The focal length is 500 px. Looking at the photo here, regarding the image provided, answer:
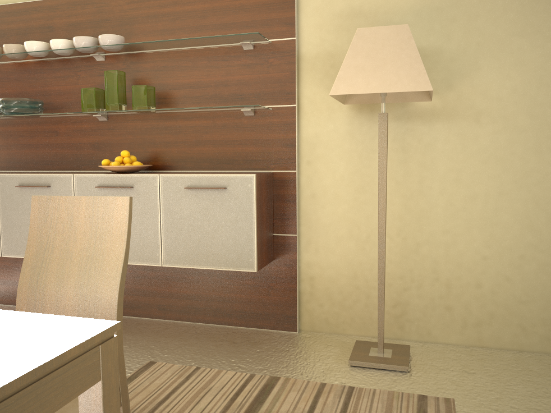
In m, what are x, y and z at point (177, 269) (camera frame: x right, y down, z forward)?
(-0.68, 0.43, 3.42)

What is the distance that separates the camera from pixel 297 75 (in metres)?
3.08

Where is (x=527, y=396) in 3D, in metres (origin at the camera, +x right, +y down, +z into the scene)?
(1.18, 0.89, 2.35)

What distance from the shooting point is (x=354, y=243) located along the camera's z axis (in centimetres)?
309

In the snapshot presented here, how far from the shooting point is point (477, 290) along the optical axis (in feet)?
9.56

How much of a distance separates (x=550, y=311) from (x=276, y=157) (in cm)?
182

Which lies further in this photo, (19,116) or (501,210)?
(19,116)

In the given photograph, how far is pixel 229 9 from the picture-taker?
123 inches

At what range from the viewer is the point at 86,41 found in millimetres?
3206

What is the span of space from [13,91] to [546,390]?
388cm

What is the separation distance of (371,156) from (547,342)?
57.3 inches

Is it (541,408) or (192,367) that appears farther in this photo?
(192,367)

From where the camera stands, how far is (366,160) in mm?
3024

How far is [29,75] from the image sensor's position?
3.61 m

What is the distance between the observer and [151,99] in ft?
10.5

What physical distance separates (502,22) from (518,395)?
1947 millimetres

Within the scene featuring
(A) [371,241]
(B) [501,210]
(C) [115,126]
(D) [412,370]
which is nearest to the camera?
(D) [412,370]

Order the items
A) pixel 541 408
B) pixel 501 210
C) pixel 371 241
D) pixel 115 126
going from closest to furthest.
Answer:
pixel 541 408, pixel 501 210, pixel 371 241, pixel 115 126

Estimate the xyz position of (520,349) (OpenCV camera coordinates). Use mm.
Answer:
(1414, 828, 2879)

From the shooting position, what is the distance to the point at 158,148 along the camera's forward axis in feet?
11.1

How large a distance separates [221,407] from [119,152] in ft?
6.38

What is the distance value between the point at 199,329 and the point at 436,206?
171 centimetres
